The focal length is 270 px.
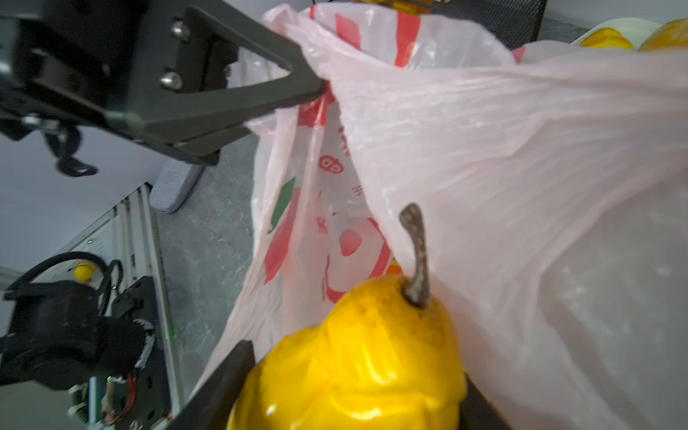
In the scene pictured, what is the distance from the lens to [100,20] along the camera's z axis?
0.09m

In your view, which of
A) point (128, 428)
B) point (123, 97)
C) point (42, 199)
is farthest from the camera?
point (42, 199)

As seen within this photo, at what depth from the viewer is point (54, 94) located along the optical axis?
94mm

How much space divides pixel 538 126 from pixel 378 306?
6.5 cm

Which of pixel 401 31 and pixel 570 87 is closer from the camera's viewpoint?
pixel 570 87

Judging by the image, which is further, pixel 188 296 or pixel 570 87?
pixel 188 296

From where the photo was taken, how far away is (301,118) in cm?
12.4

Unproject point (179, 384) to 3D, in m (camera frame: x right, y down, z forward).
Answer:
(-0.205, 0.197, 0.338)

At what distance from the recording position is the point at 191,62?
0.11 metres

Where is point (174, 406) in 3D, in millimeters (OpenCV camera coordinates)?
(-204, 215, 328)

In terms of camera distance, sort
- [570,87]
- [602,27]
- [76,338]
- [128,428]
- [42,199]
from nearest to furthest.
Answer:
1. [570,87]
2. [76,338]
3. [128,428]
4. [602,27]
5. [42,199]

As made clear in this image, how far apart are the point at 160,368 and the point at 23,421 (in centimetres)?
24.7

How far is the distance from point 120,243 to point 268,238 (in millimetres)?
534

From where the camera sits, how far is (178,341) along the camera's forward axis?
36.7 cm

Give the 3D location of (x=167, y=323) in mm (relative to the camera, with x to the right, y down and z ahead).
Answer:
(-254, 145, 386)

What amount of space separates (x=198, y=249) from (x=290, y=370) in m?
0.42

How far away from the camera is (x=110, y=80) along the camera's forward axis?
105 mm

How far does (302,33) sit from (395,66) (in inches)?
1.84

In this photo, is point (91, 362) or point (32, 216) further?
point (32, 216)

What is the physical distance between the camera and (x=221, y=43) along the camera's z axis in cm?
12.6

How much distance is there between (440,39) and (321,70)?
0.05 m

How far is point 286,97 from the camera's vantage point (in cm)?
11.3

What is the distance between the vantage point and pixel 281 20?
120 mm
